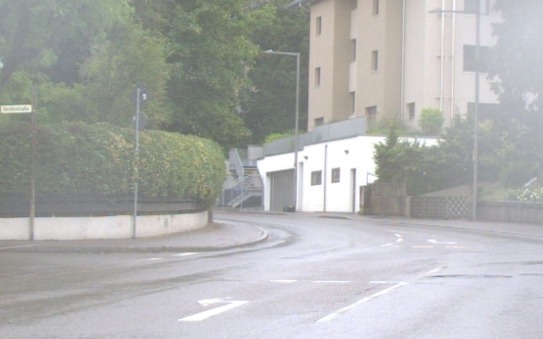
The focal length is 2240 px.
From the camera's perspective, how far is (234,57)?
72.7 metres

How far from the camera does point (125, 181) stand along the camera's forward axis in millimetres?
46377

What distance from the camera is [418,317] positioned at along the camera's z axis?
2311 cm

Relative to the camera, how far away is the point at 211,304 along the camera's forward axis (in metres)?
25.4

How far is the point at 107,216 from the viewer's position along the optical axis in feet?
151

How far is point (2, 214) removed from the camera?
44639 mm

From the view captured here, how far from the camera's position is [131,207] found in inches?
1855

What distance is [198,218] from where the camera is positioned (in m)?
55.6

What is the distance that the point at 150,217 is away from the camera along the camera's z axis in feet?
158
